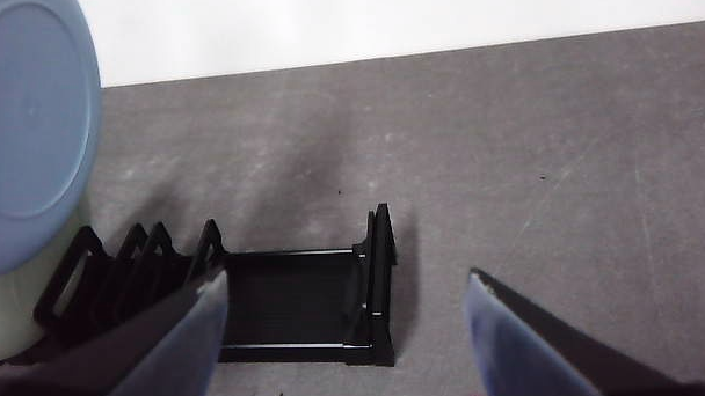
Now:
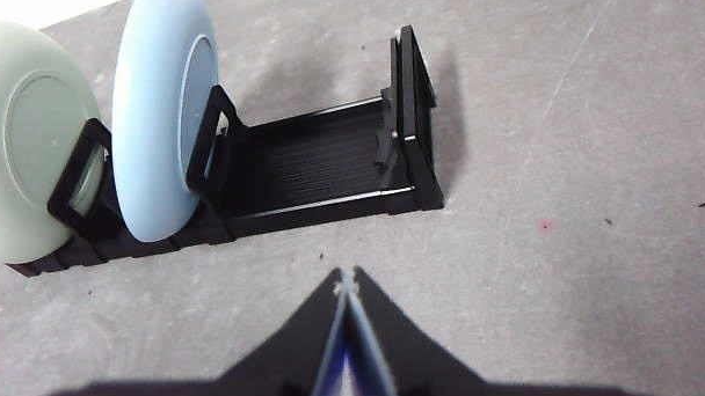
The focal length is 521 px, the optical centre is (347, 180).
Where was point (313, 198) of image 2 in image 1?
[282, 338]
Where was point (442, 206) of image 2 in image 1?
[393, 364]
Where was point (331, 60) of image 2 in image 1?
[309, 198]
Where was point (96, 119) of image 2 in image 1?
[90, 228]
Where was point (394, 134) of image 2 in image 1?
[364, 306]
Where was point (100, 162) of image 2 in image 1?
[83, 264]
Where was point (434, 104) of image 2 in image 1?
[395, 263]
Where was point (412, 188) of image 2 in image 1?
[370, 346]
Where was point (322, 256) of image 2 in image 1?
[282, 395]
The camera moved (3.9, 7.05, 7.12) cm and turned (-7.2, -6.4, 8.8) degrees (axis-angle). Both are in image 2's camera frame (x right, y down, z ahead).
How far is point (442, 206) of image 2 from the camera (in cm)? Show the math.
Same point in image 1: (393, 364)
Lens distortion: small
Without the rotation = (393, 364) rotated by (7.2, 6.4, -8.8) degrees = (472, 283)
Parallax in y = 283 - 206 = 77 px
Pixels from centre = 283 - 180 = 103 px
Depth = (focal length · move down - pixels from centre · move ahead) / parallax = (521 · 7.05 - 103 · 7.12) / 77 = (3673.05 - 733.36) / 77 = 2939.69 / 77 = 38.2 cm
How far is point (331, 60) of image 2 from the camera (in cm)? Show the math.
Same point in image 1: (309, 198)
Lens distortion: small
Without the rotation = (309, 198) rotated by (7.2, 6.4, -8.8) degrees = (365, 134)
Parallax in y = 134 - 60 = 74 px
Pixels from centre = 134 - 180 = -46 px
Depth = (focal length · move down - pixels from centre · move ahead) / parallax = (521 · 7.05 - (-46) · 7.12) / 74 = (3673.05 - (-327.52)) / 74 = 4000.57 / 74 = 54.1 cm
